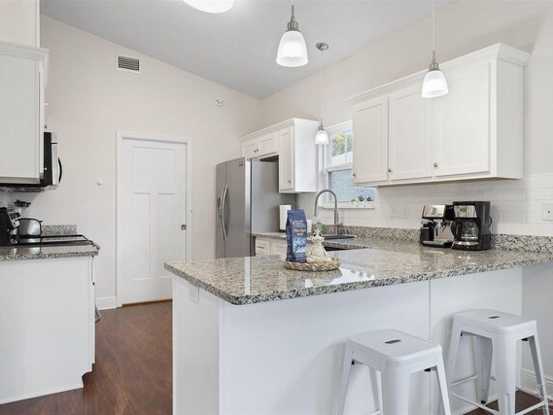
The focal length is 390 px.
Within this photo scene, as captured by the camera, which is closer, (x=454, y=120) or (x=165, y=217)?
(x=454, y=120)

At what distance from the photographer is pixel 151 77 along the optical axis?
4771mm

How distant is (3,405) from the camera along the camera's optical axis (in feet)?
7.61

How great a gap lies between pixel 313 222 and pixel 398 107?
1752 millimetres

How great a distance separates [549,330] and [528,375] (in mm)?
323

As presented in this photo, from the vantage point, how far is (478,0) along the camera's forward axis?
9.13 feet

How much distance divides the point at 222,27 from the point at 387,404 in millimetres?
3563

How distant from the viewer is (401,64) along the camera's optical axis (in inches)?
134

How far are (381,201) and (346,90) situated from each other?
4.02 ft

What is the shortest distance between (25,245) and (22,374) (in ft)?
3.27

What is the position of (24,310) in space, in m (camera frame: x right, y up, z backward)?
(-1.53, -0.63, -2.40)

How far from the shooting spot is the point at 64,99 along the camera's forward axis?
4297mm

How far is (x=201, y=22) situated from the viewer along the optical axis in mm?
3805

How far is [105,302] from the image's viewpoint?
14.7ft

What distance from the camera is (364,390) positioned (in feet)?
5.73

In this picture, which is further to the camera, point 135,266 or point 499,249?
point 135,266

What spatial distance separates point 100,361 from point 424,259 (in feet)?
8.08

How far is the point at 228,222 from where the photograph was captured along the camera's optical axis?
15.7 feet

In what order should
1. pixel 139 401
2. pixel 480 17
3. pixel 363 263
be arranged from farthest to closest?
pixel 480 17
pixel 139 401
pixel 363 263

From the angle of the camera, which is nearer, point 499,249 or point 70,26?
point 499,249

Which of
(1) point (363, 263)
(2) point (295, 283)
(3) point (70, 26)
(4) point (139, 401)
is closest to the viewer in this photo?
(2) point (295, 283)

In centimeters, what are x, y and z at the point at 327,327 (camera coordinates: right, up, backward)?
(21, -49, -162)

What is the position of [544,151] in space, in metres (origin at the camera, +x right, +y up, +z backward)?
(1.66, 0.35, -2.42)
